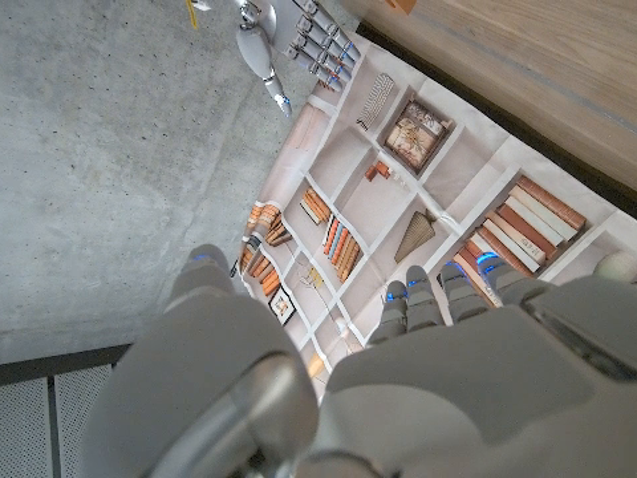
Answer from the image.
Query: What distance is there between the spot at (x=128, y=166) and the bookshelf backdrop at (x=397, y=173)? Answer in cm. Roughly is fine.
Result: 80 cm
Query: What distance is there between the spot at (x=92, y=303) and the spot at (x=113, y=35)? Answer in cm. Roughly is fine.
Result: 90 cm
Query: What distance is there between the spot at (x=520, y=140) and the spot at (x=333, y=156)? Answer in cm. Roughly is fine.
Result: 49 cm
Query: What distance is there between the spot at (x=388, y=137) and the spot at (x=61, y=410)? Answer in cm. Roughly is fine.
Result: 146 cm
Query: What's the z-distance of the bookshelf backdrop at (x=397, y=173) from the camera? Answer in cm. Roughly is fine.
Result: 74 cm
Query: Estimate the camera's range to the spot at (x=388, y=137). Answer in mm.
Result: 753 mm
